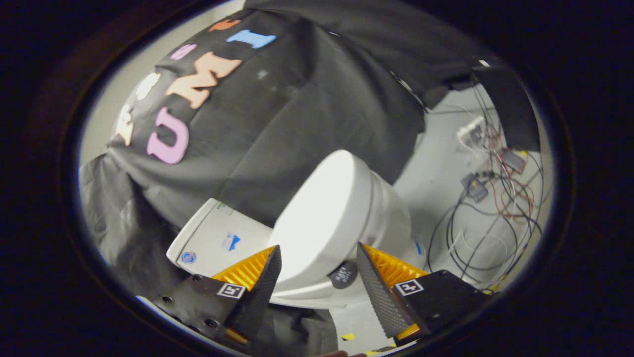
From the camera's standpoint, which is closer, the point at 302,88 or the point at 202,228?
the point at 202,228

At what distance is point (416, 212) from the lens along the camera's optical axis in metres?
0.539

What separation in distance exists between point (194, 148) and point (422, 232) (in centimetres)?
106.3

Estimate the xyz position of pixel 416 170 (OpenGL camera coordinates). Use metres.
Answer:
(0.445, 0.079, -0.662)

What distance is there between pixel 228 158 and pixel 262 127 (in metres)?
0.226

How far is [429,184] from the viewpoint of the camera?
555 millimetres

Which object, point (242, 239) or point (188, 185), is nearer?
point (242, 239)

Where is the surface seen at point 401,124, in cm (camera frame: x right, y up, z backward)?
(42.4, 36.6, -72.3)

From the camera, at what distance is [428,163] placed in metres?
0.613

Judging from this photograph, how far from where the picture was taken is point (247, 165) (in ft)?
2.247

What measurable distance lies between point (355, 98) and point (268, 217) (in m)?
0.804

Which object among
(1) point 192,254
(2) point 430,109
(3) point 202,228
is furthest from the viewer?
(2) point 430,109

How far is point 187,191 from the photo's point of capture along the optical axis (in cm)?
64.3

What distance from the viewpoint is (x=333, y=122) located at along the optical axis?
0.700 m

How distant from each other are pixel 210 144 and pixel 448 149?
43.02 inches

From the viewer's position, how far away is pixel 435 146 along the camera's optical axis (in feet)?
2.032

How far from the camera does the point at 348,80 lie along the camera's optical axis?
64.9 cm

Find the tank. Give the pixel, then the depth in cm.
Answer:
(213, 238), 40.0 cm
